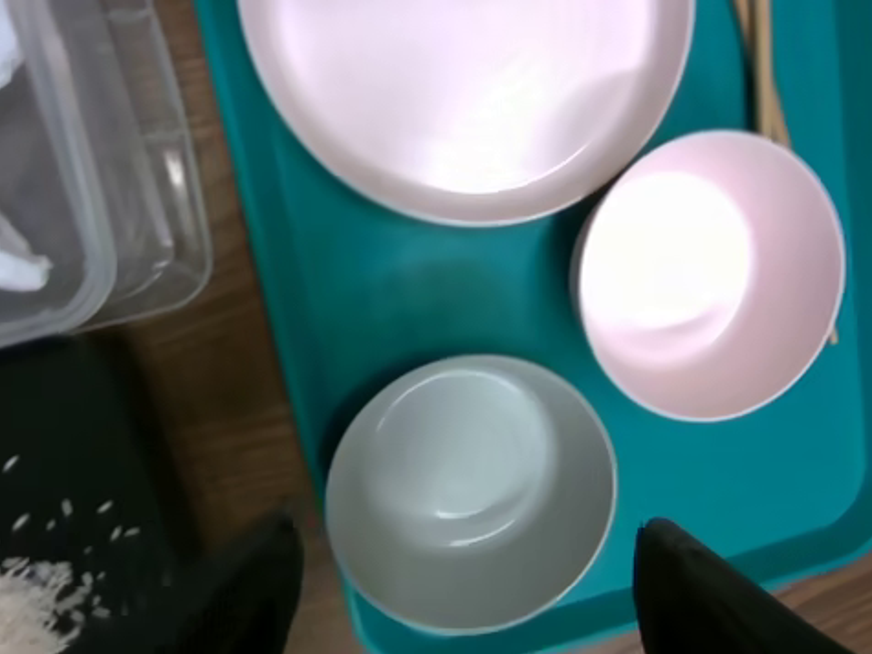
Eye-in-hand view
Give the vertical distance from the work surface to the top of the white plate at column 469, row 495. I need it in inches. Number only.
1.8
